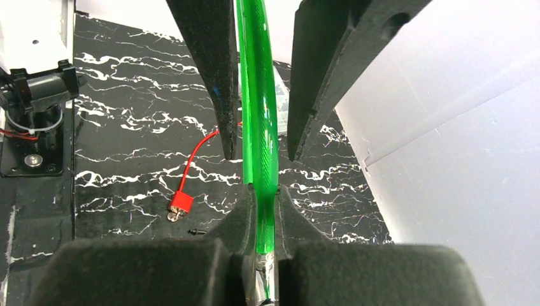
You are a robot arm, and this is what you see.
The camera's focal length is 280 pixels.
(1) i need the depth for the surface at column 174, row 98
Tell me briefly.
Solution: The camera is 59.1 cm from the surface at column 174, row 98.
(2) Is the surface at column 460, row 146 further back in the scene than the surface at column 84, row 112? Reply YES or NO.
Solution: YES
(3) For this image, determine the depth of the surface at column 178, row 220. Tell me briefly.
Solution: Roughly 47.2 cm.
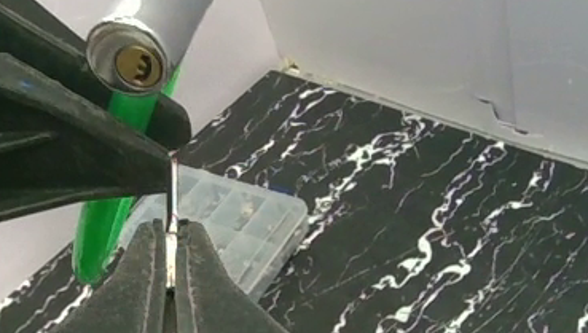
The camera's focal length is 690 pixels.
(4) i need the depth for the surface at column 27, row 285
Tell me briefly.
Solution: The camera is 85.2 cm from the surface at column 27, row 285.
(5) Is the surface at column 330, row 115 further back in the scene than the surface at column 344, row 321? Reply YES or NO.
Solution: YES
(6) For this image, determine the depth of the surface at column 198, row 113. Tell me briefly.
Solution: Roughly 102.0 cm.
